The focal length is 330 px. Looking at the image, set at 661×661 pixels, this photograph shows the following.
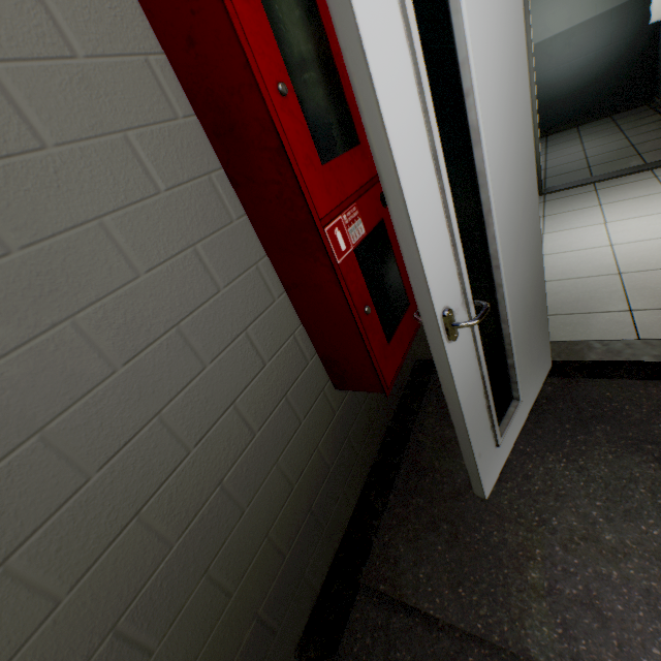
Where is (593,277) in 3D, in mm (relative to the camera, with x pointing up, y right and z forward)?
(411, 2033, 2557)

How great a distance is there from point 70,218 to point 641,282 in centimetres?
318

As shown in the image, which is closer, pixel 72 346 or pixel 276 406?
pixel 72 346

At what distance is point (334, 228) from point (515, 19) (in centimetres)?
99

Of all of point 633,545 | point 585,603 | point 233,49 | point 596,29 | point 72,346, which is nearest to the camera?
point 72,346

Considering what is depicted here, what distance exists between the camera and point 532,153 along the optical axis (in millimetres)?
1424

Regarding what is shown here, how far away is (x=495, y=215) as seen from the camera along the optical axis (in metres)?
1.22

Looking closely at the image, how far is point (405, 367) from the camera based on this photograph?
238 centimetres

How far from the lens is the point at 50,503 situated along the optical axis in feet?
2.41

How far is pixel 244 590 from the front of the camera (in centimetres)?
115

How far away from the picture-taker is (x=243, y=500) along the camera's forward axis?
3.82 feet

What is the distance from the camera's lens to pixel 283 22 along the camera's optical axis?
1.02 m

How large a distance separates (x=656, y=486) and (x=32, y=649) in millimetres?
2047

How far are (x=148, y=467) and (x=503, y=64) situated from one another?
1.73m

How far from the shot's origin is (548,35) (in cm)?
594

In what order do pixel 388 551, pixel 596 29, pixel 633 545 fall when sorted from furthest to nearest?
pixel 596 29 → pixel 388 551 → pixel 633 545

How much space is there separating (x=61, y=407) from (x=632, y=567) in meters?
1.86

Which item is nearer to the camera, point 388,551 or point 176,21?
point 176,21

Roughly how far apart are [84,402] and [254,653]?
3.60 ft

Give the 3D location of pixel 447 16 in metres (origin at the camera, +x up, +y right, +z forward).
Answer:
(0.90, 0.34, 0.95)

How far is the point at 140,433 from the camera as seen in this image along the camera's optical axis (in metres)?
0.90

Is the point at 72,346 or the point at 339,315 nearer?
the point at 72,346

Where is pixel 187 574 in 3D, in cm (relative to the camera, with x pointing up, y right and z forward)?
(-73, -43, 99)
